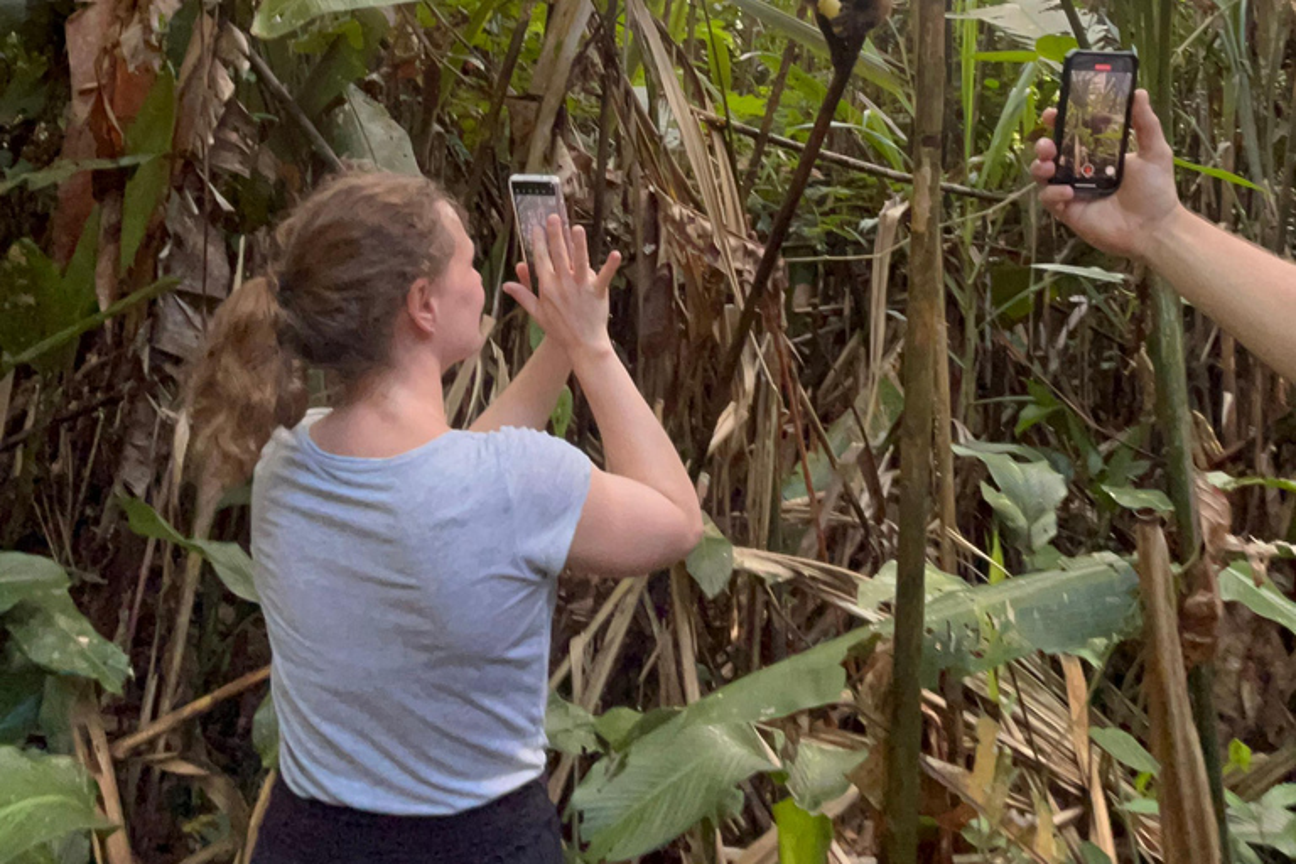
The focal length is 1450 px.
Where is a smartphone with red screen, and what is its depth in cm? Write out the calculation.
Pixel: (1094, 120)
Endpoints: (1085, 194), (1102, 51)
Size in the image = √((1102 − 1085)² + (194 − 51)²) = 144 px
True size ≈ 17.0 cm
Depth = focal length × true size / size in the image = 1450 × 17.0 / 144 = 171.2 cm
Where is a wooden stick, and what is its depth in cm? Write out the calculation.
Pixel: (188, 712)
Endpoints: (113, 751), (269, 669)
Size in the image = √((269 − 113)² + (751 − 669)²) = 176 px
True size ≈ 26.8 cm
Depth = focal length × true size / size in the image = 1450 × 26.8 / 176 = 220.8 cm
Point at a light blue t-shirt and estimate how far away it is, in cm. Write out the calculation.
Pixel: (414, 613)
Endpoints: (387, 812), (437, 437)
Size in the image = √((437 − 387)² + (812 − 437)²) = 378 px
True size ≈ 43.4 cm
Depth = focal length × true size / size in the image = 1450 × 43.4 / 378 = 166.5 cm
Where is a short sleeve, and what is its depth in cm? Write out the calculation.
Pixel: (544, 495)
Endpoints: (535, 431), (550, 574)
Size in the image = √((550 − 535)² + (574 − 431)²) = 144 px
True size ≈ 16.3 cm
Depth = focal length × true size / size in the image = 1450 × 16.3 / 144 = 164.1 cm
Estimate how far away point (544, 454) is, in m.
1.65
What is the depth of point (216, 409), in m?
1.83
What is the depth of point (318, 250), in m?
1.67
